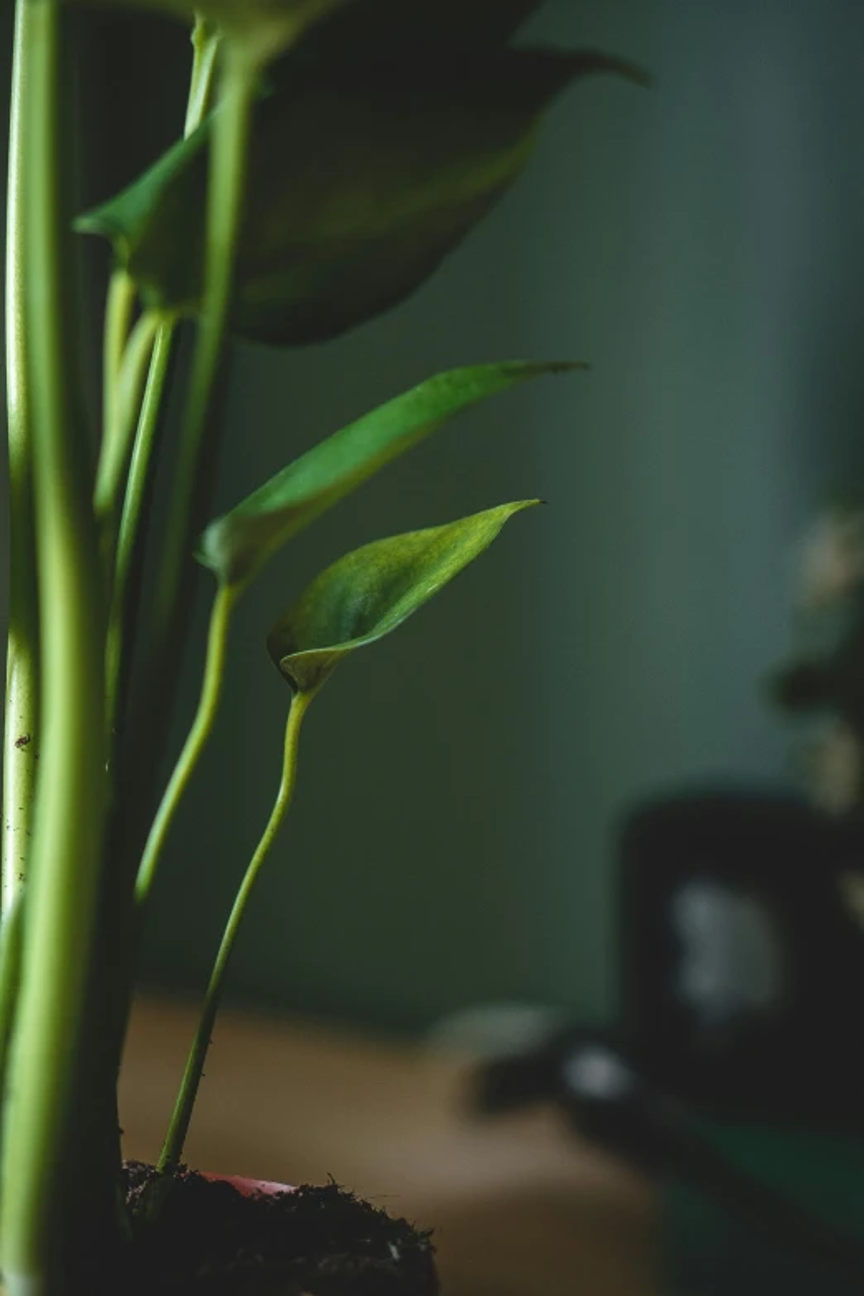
| the pale green leaf at <346, 464> z distance from camera | 0.26 m |
| the pale green leaf at <346, 464> length estimate | 0.06 m |
| the thin stem at <146, 436> ↔ the green leaf at <346, 184> distance | 0.05 m |
| depth reading for the thin stem at <146, 436> | 0.30 m |
